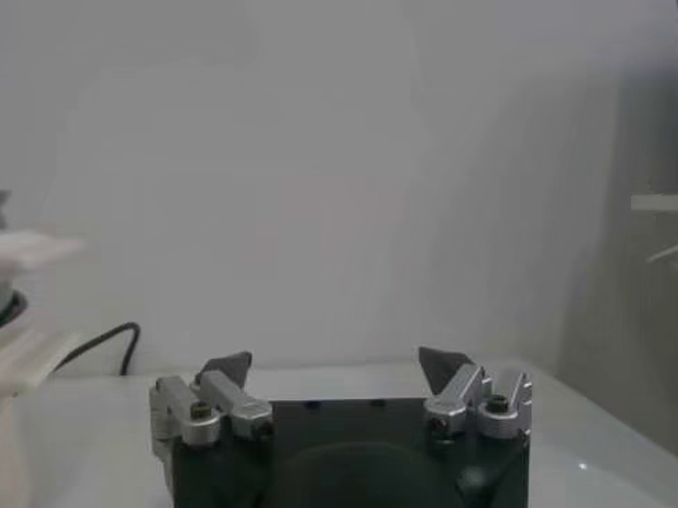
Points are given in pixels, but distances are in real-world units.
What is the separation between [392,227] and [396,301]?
9.9cm

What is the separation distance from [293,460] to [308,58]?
51.2 centimetres

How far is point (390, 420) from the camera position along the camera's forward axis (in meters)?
0.155

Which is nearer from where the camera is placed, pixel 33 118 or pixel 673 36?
pixel 33 118

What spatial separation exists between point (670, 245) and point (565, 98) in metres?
0.257

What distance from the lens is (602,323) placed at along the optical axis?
2.228 feet

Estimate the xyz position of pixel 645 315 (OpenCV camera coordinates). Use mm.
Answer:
(457, 92, 685)

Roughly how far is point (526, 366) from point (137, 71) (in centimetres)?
60.9

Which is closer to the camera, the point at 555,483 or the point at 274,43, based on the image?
the point at 555,483

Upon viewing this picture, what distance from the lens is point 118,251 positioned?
1.733ft

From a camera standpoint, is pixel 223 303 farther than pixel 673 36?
No

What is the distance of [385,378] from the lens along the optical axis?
0.543 metres

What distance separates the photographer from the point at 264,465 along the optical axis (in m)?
0.130

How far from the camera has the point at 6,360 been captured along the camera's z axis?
224 millimetres

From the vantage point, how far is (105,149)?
0.516 meters

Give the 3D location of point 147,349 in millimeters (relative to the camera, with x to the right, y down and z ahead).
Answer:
(-234, 117, 543)

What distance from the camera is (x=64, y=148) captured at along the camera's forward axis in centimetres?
50.7

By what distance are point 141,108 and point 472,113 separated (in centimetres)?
41.2

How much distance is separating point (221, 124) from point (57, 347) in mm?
354

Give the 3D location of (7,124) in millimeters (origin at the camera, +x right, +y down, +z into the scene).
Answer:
(-368, -143, 492)

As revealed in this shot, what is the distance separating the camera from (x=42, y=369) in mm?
227

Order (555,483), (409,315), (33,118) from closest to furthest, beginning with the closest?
(555,483), (33,118), (409,315)

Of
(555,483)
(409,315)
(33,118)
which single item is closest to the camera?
(555,483)
